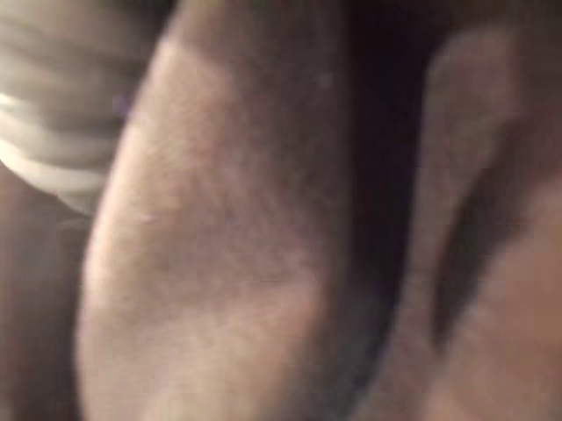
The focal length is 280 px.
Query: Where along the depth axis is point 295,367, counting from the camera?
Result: 4.7 cm.
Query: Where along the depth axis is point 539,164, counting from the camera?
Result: 4.7 cm.
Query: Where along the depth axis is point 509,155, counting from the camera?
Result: 5.1 cm.
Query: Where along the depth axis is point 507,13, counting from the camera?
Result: 5.3 cm.
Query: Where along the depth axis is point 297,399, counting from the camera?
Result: 4.9 cm.
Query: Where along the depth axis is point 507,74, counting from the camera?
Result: 5.2 cm.
